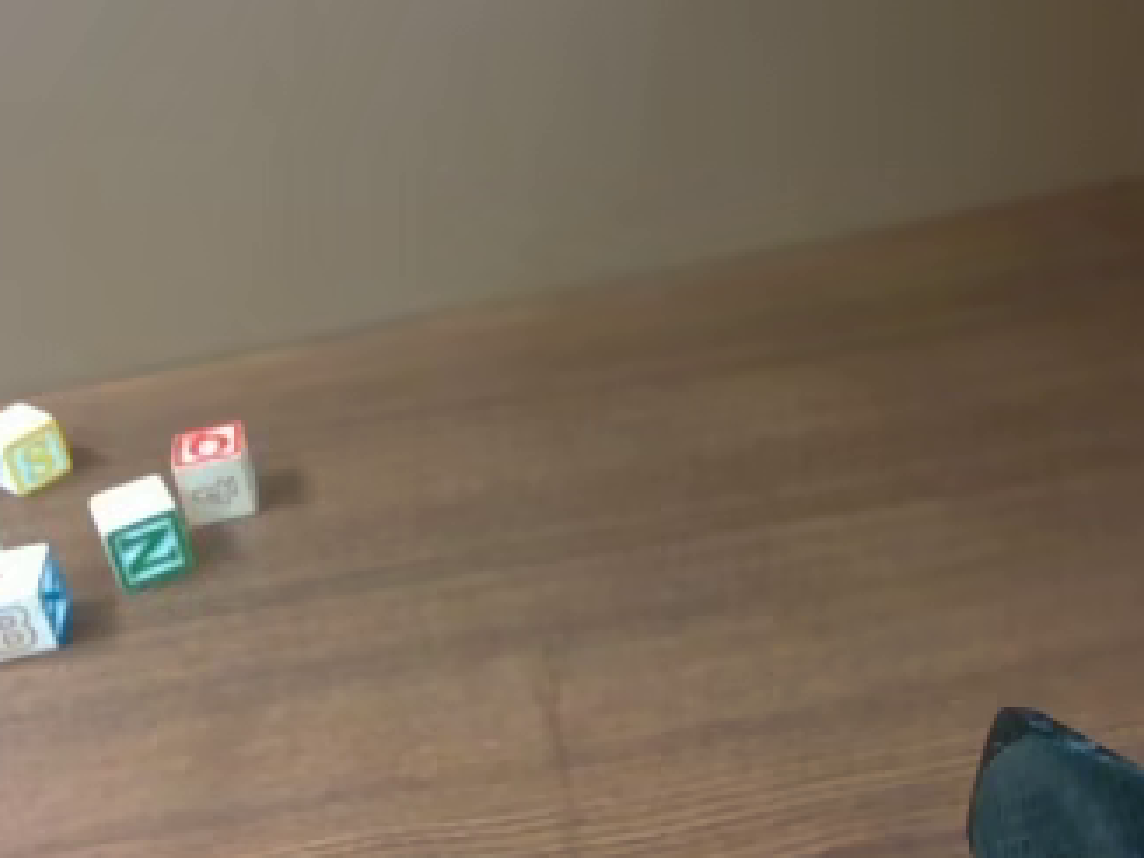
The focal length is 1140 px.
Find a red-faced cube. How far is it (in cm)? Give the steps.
Location: (215, 478)
Opposite edges: (203, 428), (224, 520)
Size in pixels = sqrt((224 - 203)**2 + (520 - 428)**2) = 94 px
Physical size ~ 4.0 cm
Distance = focal length * physical size / size in pixels = 1140 * 4.0 / 94 = 48.5 cm
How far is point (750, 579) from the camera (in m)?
0.393
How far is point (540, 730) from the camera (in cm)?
34.6
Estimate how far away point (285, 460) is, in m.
0.521
